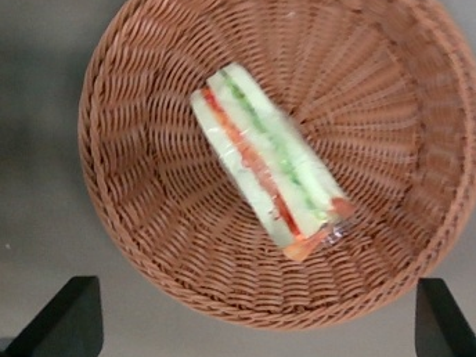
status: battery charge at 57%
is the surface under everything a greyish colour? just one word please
yes
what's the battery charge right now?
57%
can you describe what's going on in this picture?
a round, reddish-brown wicker basket sits on a plain grey surface, with what looks like a wrapped sandwich with red and green fillings lying inside it. two black gripper fingers poke in from the bottom corners of the view.
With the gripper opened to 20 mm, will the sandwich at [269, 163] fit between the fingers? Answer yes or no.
no
